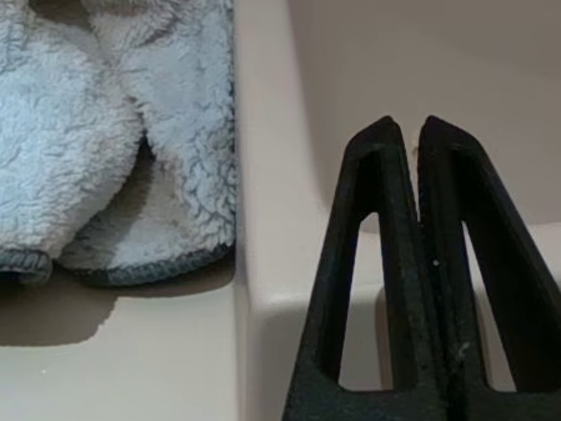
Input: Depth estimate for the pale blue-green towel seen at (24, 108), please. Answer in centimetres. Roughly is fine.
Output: around 21 cm
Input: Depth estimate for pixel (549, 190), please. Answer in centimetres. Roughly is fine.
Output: around 31 cm
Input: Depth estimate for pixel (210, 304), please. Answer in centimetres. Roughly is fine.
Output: around 23 cm
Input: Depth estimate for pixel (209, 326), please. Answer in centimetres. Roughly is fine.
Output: around 22 cm
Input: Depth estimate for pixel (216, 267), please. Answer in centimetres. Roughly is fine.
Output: around 23 cm
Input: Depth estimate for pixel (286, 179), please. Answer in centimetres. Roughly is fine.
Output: around 17 cm
